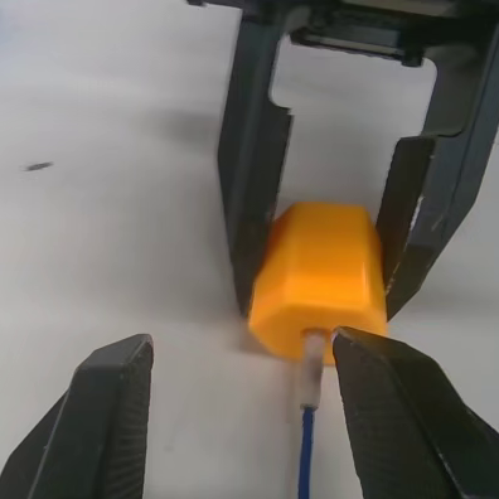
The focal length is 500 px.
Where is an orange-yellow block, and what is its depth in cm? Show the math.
Position in the image: (318, 282)
Edge pixels: (255, 285), (380, 274)
Apparent span = sqrt((380 - 255)^2 + (285 - 274)^2) = 125 px
True span: about 2.8 cm
Depth = focal length * true span / apparent span = 500 * 2.8 / 125 = 11.2 cm
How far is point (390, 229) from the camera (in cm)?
11.7
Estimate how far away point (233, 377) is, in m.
0.123
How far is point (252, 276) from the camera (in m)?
0.119
